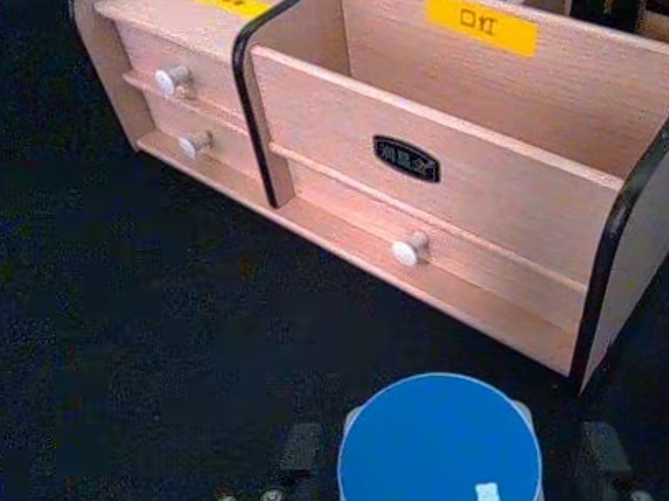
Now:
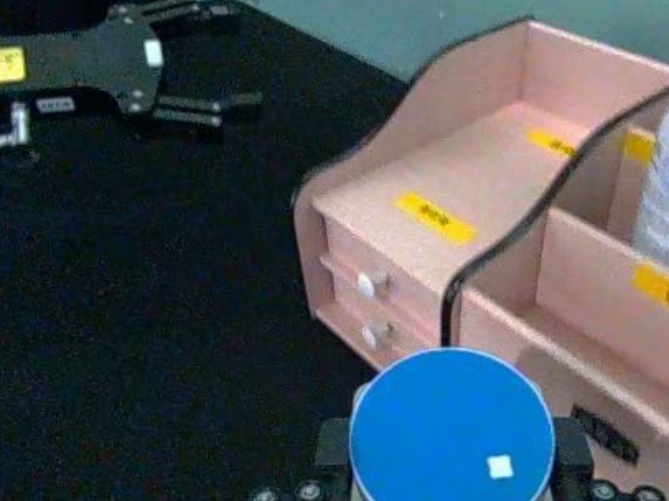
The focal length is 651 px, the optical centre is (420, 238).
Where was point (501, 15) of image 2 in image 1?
out of view
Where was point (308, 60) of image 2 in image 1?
out of view
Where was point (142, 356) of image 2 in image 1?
out of view
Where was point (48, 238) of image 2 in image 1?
out of view
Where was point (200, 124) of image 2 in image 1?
out of view
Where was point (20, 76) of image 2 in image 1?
out of view
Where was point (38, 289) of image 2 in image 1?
out of view
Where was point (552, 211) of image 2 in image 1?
out of view
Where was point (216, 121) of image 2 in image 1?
out of view
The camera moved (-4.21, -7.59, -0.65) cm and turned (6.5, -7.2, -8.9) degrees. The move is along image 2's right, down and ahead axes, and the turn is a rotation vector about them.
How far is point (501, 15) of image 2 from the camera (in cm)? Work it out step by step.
Match in image 1: out of view, so can't triangulate
Estimated depth: about 53.5 cm
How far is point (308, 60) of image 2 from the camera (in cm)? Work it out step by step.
Match in image 1: out of view, so can't triangulate
Estimated depth: about 70.5 cm
